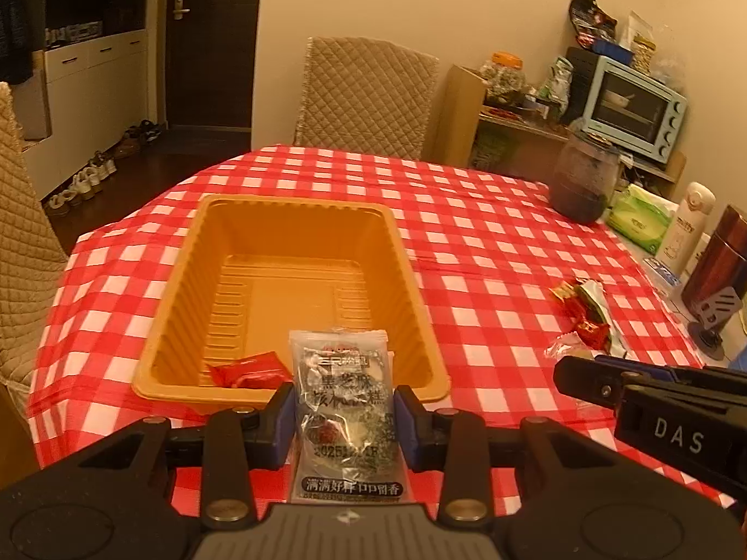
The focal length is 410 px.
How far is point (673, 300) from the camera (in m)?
0.537
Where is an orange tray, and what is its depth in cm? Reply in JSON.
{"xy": [282, 211], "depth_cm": 45.0}
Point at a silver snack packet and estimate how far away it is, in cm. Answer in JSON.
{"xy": [342, 386], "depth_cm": 14.9}
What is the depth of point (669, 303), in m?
0.528
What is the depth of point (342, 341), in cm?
16.3
